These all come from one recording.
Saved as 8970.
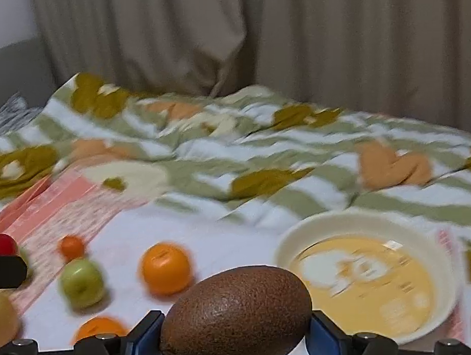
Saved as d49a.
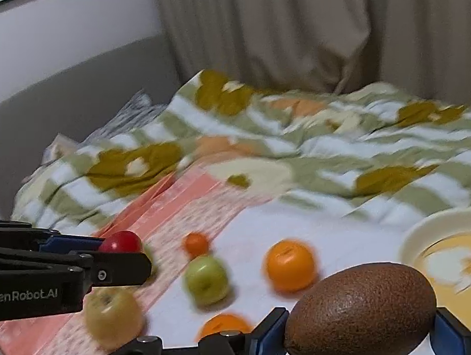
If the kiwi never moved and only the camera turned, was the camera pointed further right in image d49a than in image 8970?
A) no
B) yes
A) no
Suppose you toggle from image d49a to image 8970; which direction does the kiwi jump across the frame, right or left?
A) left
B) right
A) left
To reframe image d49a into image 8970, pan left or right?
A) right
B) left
A) right
